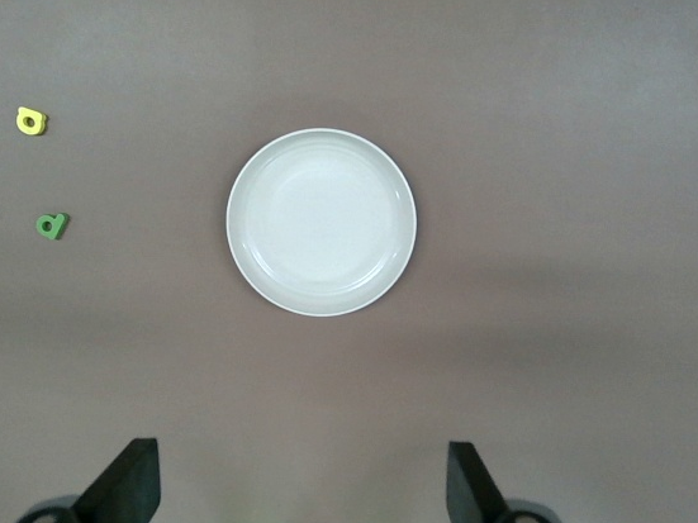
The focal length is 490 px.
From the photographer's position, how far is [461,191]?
1.744ft

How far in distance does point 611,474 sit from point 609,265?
0.278 m

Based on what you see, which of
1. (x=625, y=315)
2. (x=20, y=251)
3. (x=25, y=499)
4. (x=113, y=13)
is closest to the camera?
(x=113, y=13)

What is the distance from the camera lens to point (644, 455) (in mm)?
614

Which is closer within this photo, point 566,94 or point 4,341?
point 566,94

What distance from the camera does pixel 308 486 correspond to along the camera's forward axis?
617mm

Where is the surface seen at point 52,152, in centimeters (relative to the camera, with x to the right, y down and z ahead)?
(-31.3, -11.5, 51.1)

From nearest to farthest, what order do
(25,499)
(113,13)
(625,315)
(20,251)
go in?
(113,13) → (20,251) → (625,315) → (25,499)

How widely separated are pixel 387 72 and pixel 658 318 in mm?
418

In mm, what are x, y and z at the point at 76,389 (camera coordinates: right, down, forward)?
(-328, 154, 576)

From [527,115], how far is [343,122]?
19.1 centimetres

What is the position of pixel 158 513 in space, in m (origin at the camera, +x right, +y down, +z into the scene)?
(-0.248, 0.329, 0.622)

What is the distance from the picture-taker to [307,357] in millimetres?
574

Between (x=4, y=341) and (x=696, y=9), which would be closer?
(x=696, y=9)

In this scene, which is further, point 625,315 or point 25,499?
point 25,499

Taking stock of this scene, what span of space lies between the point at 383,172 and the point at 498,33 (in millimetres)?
178

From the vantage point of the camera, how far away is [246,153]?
517 millimetres

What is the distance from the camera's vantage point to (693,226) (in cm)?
54.7

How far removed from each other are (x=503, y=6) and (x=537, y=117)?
0.113 meters

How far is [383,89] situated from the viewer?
0.504 metres

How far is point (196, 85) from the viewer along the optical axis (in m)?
0.499

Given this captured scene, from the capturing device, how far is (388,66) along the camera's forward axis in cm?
50.0

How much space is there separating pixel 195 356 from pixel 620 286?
1.631 feet
